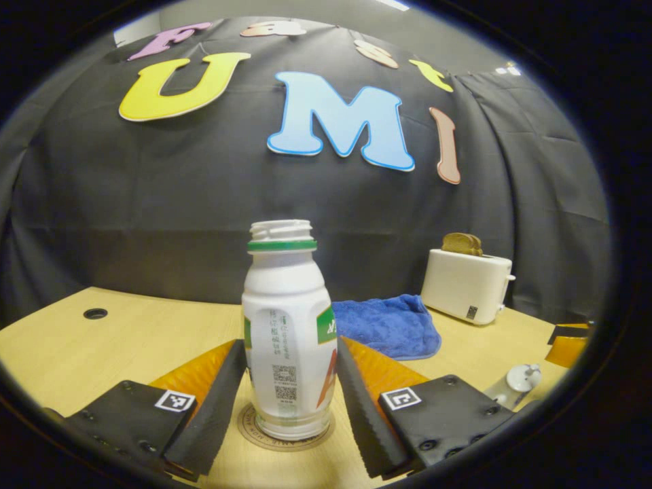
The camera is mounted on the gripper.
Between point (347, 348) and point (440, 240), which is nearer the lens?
Point (347, 348)
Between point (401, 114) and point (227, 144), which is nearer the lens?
Point (227, 144)
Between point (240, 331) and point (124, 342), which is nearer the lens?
Point (124, 342)
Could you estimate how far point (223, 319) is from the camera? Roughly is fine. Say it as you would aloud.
Thirty-four centimetres
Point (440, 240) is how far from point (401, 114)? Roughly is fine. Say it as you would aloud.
Forty-four centimetres
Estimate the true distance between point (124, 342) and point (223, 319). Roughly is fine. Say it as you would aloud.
Nineteen centimetres
